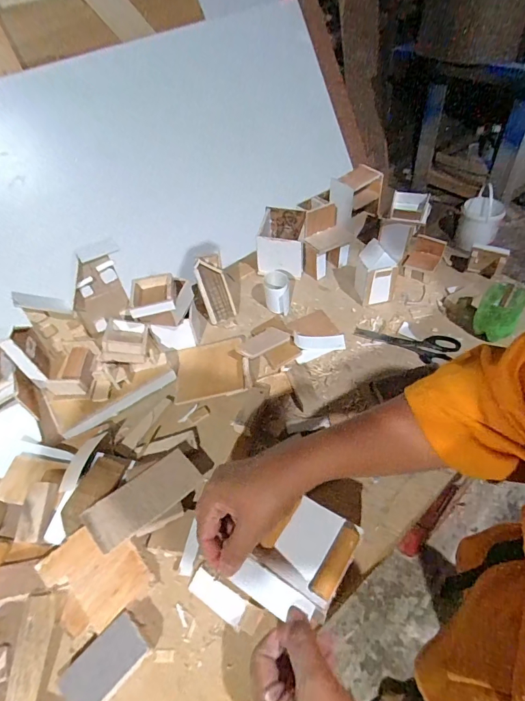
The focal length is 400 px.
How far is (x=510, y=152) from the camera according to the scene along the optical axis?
80.94 inches

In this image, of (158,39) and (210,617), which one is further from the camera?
(158,39)

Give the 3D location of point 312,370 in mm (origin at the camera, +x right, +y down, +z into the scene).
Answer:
(73, 29, 583)

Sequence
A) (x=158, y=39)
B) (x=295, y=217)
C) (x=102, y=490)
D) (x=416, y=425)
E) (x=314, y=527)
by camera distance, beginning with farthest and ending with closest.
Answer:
(x=158, y=39), (x=295, y=217), (x=102, y=490), (x=314, y=527), (x=416, y=425)

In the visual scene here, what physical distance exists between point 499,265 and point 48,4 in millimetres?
1228

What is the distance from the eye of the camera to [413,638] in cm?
100.7

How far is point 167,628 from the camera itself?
1.321ft

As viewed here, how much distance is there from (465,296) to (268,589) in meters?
0.518

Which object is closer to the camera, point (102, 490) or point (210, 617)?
point (210, 617)

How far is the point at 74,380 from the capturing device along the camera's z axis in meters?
0.554

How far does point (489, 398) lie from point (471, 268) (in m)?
0.438

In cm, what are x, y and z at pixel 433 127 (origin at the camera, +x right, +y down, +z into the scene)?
(95.0, -123.5, 215.8)

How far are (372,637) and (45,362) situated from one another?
3.336ft

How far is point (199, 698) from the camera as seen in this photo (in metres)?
0.364

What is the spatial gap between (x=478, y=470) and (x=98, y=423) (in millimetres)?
469

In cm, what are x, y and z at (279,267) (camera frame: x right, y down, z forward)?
(3.1, -14.9, 71.6)

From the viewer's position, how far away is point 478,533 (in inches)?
44.05

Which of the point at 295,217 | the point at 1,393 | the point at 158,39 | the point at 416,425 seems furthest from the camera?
the point at 158,39

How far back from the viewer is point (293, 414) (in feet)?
1.769

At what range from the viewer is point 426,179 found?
7.856 feet

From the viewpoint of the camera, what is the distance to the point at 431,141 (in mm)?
2273

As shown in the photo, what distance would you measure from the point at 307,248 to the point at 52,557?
1.835 feet

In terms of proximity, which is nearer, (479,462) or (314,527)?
(479,462)
